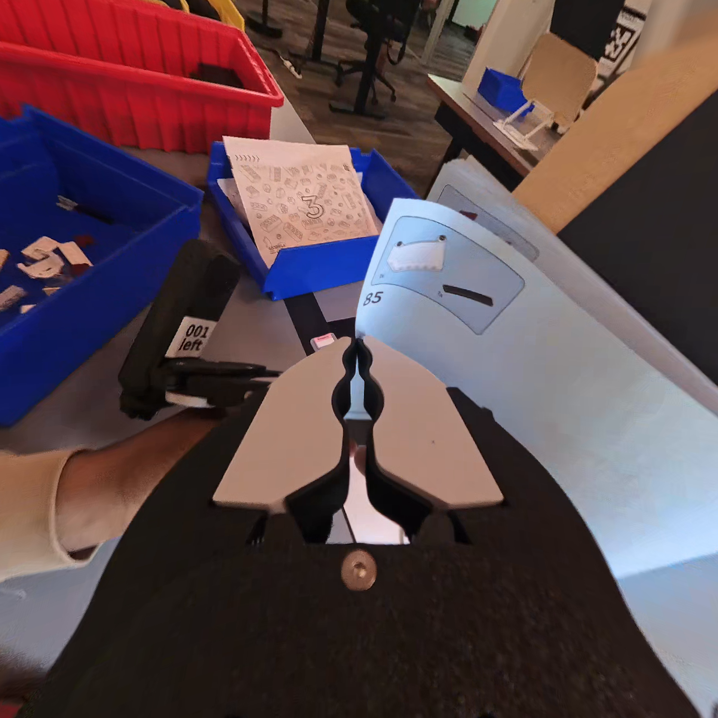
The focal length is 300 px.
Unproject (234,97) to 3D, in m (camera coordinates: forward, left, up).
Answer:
(0.445, 0.184, 0.386)

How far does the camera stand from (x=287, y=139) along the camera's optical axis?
624mm

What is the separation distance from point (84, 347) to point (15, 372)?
0.201 ft

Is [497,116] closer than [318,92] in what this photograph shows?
Yes

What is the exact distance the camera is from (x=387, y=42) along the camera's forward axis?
2.68m

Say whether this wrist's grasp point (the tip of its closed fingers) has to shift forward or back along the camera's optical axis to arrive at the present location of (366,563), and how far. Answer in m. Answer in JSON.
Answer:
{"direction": "back", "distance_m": 0.093}

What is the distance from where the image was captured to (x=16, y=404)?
25.5 centimetres

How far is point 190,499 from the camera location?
0.210ft

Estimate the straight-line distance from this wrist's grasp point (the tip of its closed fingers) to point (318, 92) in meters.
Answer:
3.58

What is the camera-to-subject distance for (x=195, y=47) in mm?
562

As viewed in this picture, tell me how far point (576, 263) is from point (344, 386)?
0.10 meters

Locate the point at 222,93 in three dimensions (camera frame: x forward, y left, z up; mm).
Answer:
(435, 197, 384)

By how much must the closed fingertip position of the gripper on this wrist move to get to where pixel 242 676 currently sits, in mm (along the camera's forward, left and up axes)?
(-105, 15, -50)

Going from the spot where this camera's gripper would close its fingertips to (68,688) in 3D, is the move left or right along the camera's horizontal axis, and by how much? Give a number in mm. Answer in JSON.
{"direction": "left", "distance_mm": 39}

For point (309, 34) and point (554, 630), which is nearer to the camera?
point (554, 630)

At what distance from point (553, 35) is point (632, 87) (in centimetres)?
182.7

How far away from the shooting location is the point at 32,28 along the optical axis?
474 mm

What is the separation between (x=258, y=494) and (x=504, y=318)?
0.11 metres

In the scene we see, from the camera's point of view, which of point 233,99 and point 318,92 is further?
point 318,92

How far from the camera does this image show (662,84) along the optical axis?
106mm

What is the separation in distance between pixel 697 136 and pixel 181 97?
579 mm

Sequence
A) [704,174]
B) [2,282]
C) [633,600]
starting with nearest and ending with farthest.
1. [704,174]
2. [633,600]
3. [2,282]

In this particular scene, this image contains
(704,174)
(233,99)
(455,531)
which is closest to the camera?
(455,531)

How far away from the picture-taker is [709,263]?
97mm

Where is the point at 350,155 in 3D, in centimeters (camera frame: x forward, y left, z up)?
(50.6, 1.5, 34.2)

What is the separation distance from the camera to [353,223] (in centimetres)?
46.1

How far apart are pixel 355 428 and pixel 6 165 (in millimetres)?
484
